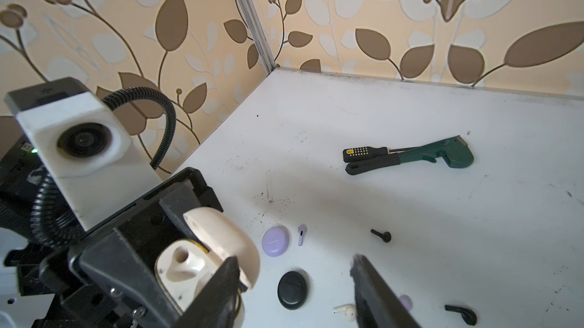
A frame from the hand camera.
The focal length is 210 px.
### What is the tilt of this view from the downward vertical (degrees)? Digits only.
42

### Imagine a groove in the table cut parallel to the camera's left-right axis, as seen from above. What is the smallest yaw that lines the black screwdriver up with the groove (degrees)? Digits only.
1

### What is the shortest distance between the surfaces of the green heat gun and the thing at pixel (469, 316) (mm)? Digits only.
203

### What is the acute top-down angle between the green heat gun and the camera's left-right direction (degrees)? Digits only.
6

